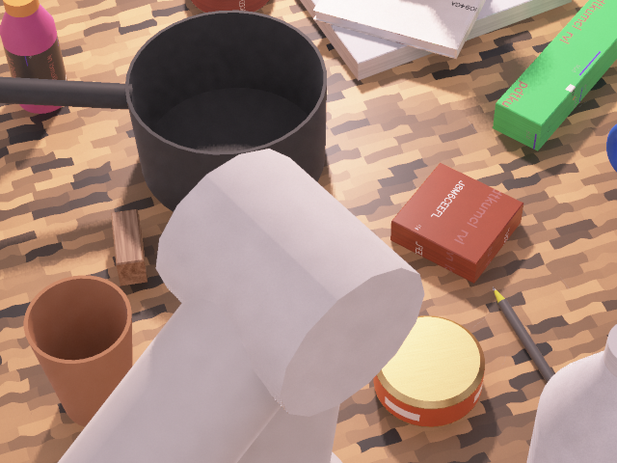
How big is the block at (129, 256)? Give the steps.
Physical size ≈ 6.2 cm
Edges: (124, 211), (133, 283)
Size in the image = √((133 − 124)² + (283 − 211)²) = 73 px
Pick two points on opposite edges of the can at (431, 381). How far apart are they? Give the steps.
Physical size ≈ 8.7 cm
Edges: (403, 421), (468, 330)
Size in the image = √((468 − 403)² + (421 − 330)²) = 112 px
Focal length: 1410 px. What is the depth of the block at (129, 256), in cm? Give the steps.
Depth = focal length × physical size ÷ size in the image = 1410 × 6.2 ÷ 73 = 119.8 cm
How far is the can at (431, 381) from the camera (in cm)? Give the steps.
Depth = focal length × physical size ÷ size in the image = 1410 × 8.7 ÷ 112 = 109.5 cm
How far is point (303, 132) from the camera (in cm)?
115.3
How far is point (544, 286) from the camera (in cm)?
115.7
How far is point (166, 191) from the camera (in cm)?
119.8
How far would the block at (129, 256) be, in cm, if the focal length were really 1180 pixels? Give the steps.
Depth = focal length × physical size ÷ size in the image = 1180 × 6.2 ÷ 73 = 100.2 cm
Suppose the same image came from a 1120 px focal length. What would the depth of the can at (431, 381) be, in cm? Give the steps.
Depth = focal length × physical size ÷ size in the image = 1120 × 8.7 ÷ 112 = 87.0 cm
